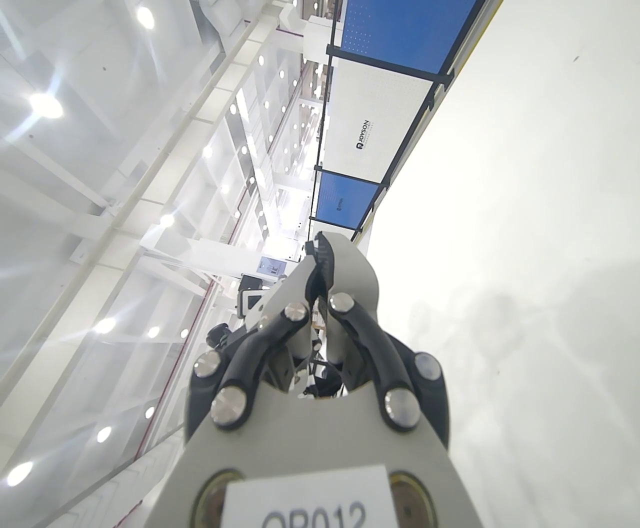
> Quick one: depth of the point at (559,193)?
Close to 0.16 metres.
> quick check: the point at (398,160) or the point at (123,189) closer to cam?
The point at (398,160) sits closer.
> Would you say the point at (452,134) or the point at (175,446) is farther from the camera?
That would be the point at (175,446).
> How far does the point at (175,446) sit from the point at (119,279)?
About 5.20 metres, straight-line.
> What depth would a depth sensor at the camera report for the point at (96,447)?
Roughly 5.21 metres from the viewpoint.
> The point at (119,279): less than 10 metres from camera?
yes
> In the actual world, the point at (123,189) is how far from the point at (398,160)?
roughly 6.30 metres
